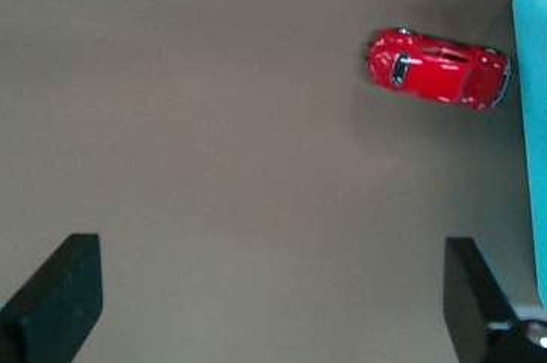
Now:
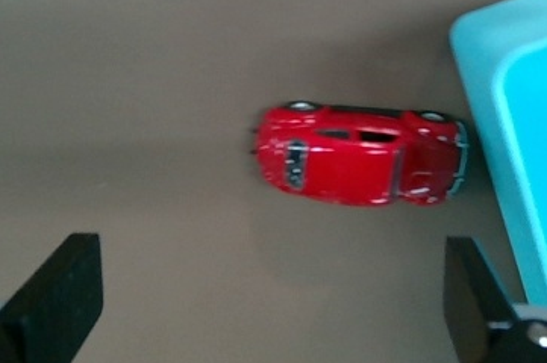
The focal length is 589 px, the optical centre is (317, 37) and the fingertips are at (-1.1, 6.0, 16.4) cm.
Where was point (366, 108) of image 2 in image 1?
[446, 39]
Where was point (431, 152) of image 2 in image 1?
[486, 74]
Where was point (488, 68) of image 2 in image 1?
[542, 23]
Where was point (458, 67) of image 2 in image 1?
[514, 20]
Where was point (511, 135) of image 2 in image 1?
out of view
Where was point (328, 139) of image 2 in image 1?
[422, 56]
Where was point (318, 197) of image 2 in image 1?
[408, 93]
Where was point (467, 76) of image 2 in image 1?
[520, 27]
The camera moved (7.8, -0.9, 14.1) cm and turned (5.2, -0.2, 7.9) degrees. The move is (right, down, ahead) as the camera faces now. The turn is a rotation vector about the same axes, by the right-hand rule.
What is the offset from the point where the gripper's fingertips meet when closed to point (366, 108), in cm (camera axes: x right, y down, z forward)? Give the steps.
Match in image 1: (446, 39)
Lens distortion: small
Corrected for the turn = (446, 39) rotated by (-5.2, 0.2, -7.9) degrees = (451, 74)
Shift in x = 451 − 366 = 85 px
Pixels from centre = 451 − 317 = 134 px
Depth = (focal length × move right − pixels from centre × move ahead) / shift = (589 × 7.8 − 134 × 14.1) / 85 = (4594.2 − 1889.4) / 85 = 2704.8 / 85 = 31.8 cm
Right of the camera = (x − centre x) × depth / focal length = (366 − 317) × 31.8 / 589 = 2.6 cm
Down from the camera = (y − centre y) × depth / focal length = (108 − 37) × 31.8 / 589 = 3.8 cm
From the fingertips = (right, down, depth) − fingertips = (2.6, 3.8, 31.8) − (-1.1, 6.0, 16.4) = (3.7, -2.2, 15.4) cm
Would closing now pinch that exact spot? no
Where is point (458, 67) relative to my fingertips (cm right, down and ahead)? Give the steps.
Match in image 1: (514, 20)
Lens distortion: small
Corrected for the turn = (514, 20) rotated by (-5.2, 0.2, -7.9) degrees = (516, 46)
Shift in x = 516 − 458 = 58 px
Pixels from centre = 516 − 317 = 199 px
Depth = (focal length × move right − pixels from centre × move ahead) / shift = (589 × 7.8 − 199 × 14.1) / 58 = (4594.2 − 2805.9) / 58 = 1788.3 / 58 = 30.8 cm
Right of the camera = (x − centre x) × depth / focal length = (458 − 317) × 30.8 / 589 = 7.4 cm
Down from the camera = (y − centre y) × depth / focal length = (67 − 37) × 30.8 / 589 = 1.6 cm
From the fingertips = (right, down, depth) − fingertips = (7.4, 1.6, 30.8) − (-1.1, 6.0, 16.4) = (8.5, -4.4, 14.4) cm
Would closing now pinch that exact spot? no
